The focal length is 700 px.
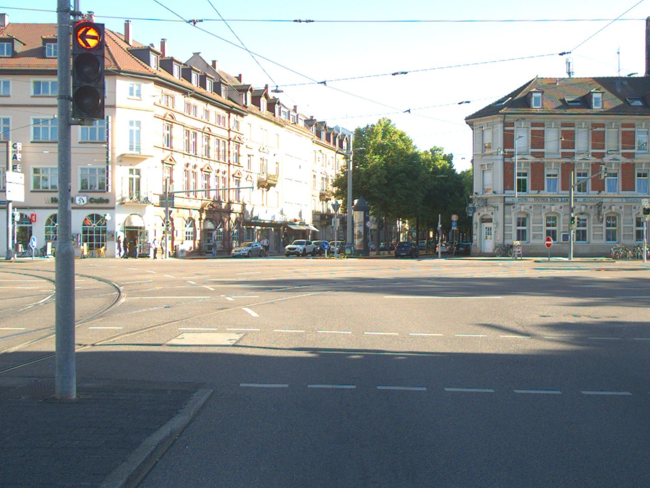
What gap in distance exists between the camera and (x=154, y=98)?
195ft

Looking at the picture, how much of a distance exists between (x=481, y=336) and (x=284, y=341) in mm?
3017

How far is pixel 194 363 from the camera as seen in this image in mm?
8058

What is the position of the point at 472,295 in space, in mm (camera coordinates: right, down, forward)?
(3618, 1215, 17184)

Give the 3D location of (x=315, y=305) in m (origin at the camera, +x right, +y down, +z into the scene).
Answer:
(-0.20, 1.20, 14.42)

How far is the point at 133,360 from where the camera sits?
809cm

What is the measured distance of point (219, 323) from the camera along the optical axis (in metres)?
11.5

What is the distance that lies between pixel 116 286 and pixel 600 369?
15.0 meters

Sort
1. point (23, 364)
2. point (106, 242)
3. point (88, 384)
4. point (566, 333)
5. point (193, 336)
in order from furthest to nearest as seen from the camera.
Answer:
point (106, 242) → point (566, 333) → point (193, 336) → point (23, 364) → point (88, 384)

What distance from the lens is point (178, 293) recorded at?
1729 cm

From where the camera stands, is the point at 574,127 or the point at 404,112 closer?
the point at 404,112

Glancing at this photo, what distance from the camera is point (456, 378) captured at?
7.57m

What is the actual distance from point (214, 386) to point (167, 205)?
53.0 meters

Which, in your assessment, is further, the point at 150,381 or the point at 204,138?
the point at 204,138

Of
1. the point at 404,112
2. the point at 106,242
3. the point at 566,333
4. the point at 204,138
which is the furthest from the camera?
the point at 204,138

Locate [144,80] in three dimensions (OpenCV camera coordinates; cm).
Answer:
(-1498, -1289, 5890)

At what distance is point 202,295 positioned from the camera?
54.3 ft

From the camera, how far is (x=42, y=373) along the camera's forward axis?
7433 mm

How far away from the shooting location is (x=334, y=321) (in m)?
11.9

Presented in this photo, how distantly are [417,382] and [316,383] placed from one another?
3.43 feet

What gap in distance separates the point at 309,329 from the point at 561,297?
8.47 metres

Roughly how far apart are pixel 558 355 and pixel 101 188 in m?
54.0

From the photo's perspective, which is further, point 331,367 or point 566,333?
point 566,333
